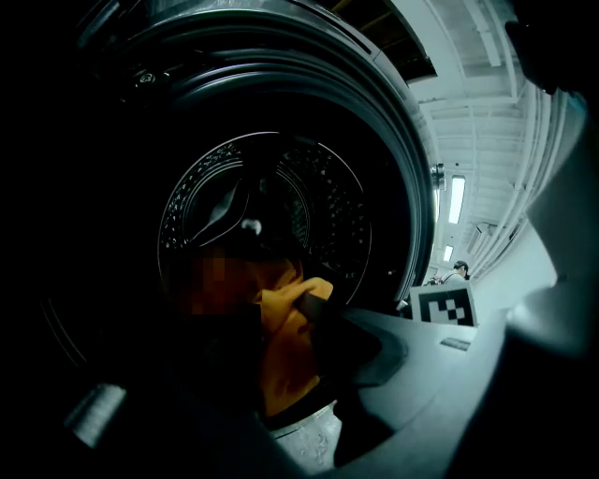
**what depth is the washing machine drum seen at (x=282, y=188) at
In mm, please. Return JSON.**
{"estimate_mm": 546}

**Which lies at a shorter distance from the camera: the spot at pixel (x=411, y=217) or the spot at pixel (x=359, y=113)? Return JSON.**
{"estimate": "spot at pixel (x=359, y=113)"}

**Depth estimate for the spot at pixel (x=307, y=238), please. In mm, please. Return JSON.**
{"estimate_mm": 620}

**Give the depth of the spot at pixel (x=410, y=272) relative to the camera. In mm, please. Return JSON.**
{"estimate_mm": 200}

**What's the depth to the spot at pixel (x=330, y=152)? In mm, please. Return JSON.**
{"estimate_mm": 187}

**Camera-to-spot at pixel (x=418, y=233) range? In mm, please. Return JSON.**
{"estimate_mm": 191}

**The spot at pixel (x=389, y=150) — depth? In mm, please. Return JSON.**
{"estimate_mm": 130}

